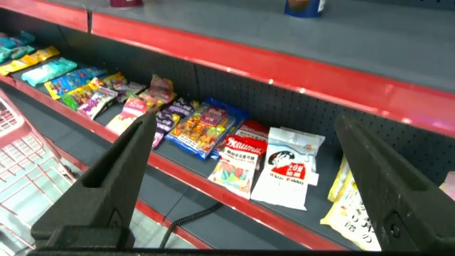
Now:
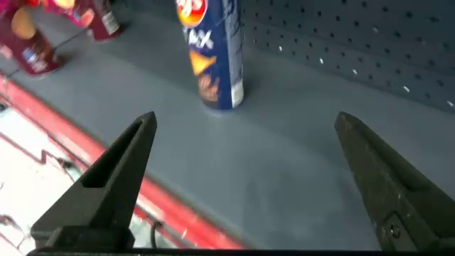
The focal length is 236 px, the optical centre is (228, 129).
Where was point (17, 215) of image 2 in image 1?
[14, 230]
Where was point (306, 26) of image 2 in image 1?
out of view
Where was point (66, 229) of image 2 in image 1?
on the gripper
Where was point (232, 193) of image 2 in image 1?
[353, 50]
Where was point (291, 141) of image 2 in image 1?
[379, 30]
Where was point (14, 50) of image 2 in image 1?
out of view
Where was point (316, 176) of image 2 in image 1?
[415, 42]
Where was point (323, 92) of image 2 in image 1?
[387, 12]
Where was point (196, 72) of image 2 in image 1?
out of view
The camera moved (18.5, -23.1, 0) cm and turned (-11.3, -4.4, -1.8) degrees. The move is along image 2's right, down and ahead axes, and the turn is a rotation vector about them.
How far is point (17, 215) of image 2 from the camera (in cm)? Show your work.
In image 1: (14, 230)
Lens distortion: small
Corrected for the turn = (14, 230) rotated by (11.3, 4.4, 1.8) degrees = (53, 169)
Shift in y = 169 - 215 = -46 px
Pixels from centre = 169 - 129 = 40 px
Depth = (focal length · move down - pixels from centre · move ahead) / shift = (236 · (-23.1) - 40 · 0) / (-46) = (-5451.6 - 0) / (-46) = -5451.6 / (-46) = 118.5 cm
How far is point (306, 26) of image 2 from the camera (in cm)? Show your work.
In image 1: out of view, so can't triangulate
Estimated depth ≈ 35.7 cm
